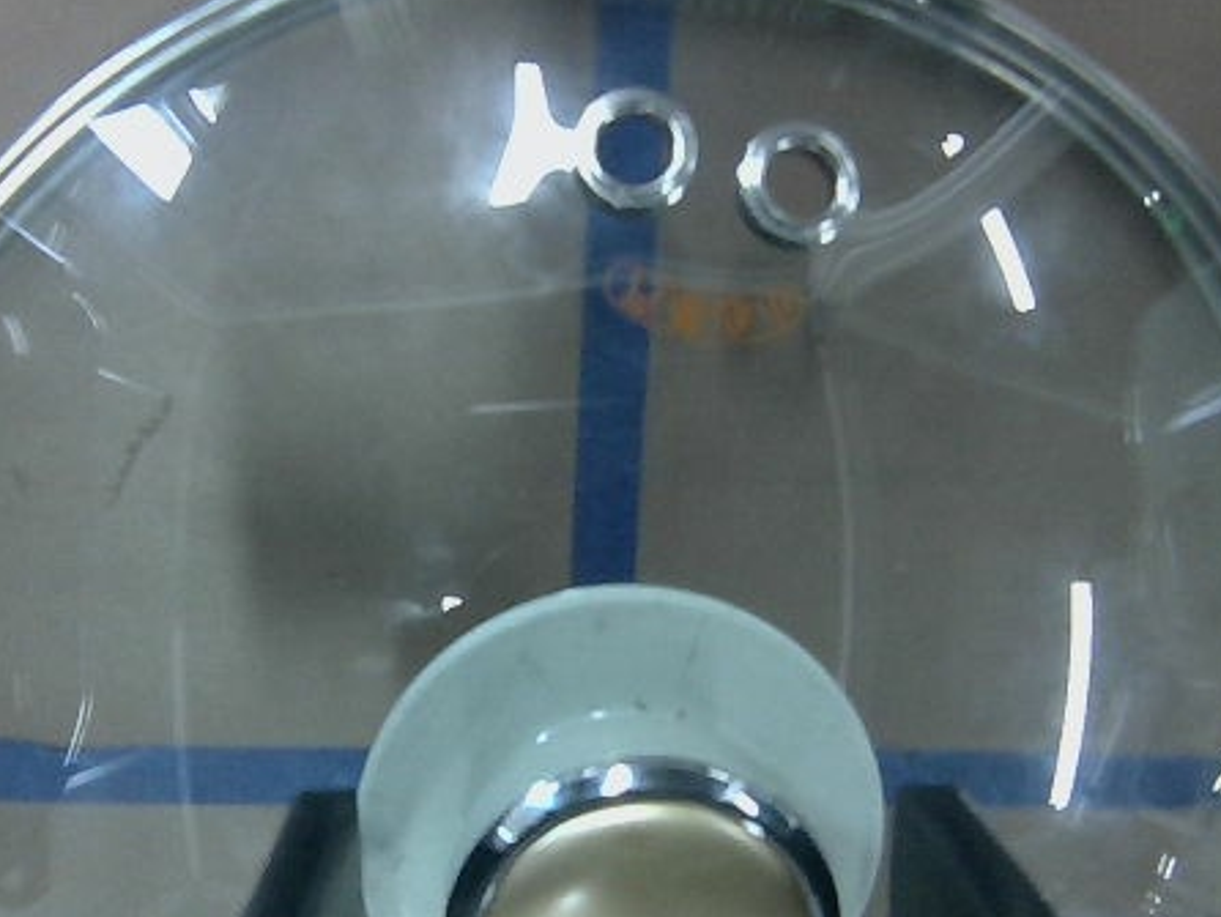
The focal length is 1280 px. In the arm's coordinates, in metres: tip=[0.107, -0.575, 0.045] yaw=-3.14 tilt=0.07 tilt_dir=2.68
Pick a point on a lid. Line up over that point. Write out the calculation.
Lid: at (510, 258)
Where the gripper would land: (629, 853)
Offset right in the image ≈ -0.013 m
Offset up in the image ≈ 0.071 m
Image right, in the arm's axes = (cos(yaw), sin(yaw)) = (cos(-3.14), sin(-3.14)) = (-1.000, -0.002)
Image up, in the arm's axes = (-sin(yaw), cos(yaw)) = (0.002, -1.000)
Move = offset right × image right + offset up × image up = -0.013 × (-1.000, -0.002) + 0.071 × (0.002, -1.000) = (0.013, -0.071) m
Target = tip + move = (0.107, -0.575) + (0.013, -0.071) = (0.120, -0.646) m
Length of the move = √(0.013² + (-0.071)²) = 0.072 m
Lined up to begin with (within 0.02 m)? 0.072 ≥ 0.02, so no
